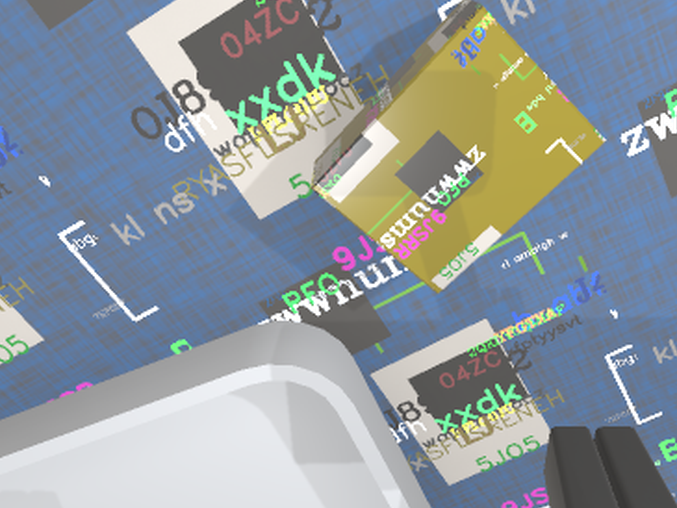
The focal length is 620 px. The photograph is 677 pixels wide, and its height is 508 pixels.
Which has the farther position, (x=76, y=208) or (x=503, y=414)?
(x=503, y=414)

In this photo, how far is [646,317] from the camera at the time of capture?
255mm

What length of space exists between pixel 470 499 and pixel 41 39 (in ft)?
0.88

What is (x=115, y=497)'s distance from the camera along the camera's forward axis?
300 mm

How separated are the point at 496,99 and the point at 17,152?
0.550 feet

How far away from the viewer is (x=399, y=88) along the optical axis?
19.1cm

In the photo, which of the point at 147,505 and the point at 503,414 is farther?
the point at 147,505

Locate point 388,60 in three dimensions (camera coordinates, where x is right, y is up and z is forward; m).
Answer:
(0.017, 0.066, 0.212)

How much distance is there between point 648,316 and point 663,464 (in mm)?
88

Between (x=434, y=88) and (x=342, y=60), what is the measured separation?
4.2 centimetres

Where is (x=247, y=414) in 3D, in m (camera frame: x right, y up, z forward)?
(-0.040, -0.071, 0.277)

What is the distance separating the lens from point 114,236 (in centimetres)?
24.4

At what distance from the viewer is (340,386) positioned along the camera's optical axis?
9.31 inches

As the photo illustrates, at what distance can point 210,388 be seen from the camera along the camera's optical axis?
23.7 cm

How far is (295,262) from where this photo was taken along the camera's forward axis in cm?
24.7

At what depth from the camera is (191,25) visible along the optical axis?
0.21 m
